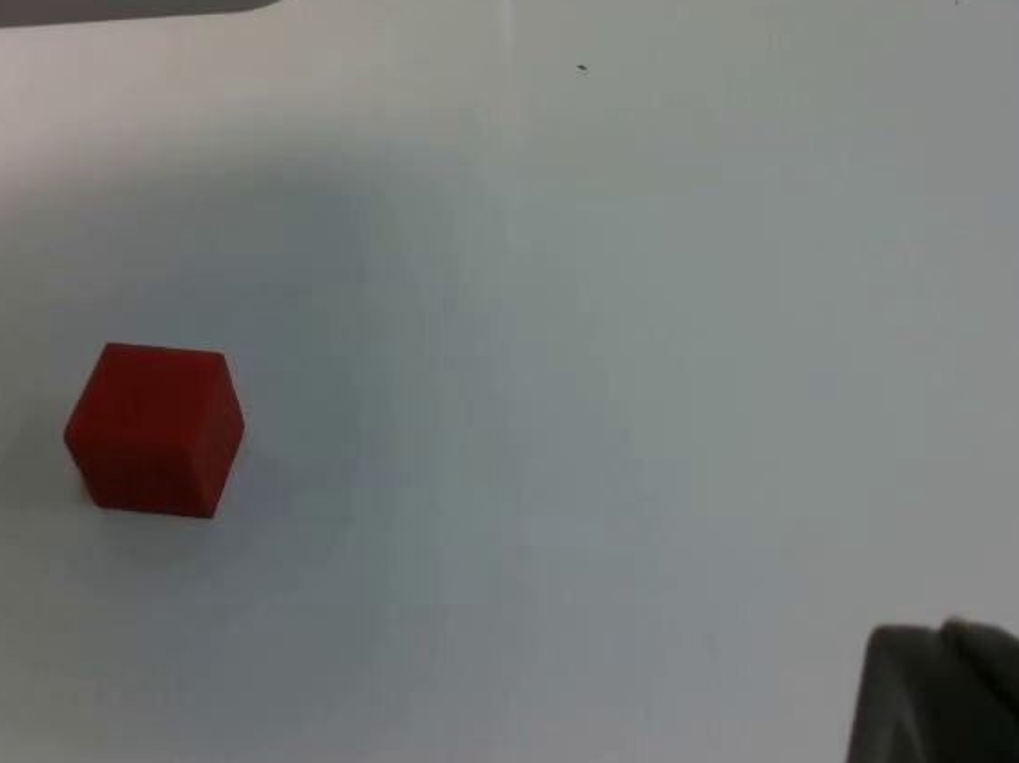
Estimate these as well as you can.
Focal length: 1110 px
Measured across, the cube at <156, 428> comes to 7.3 cm.
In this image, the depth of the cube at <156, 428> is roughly 42.1 cm.
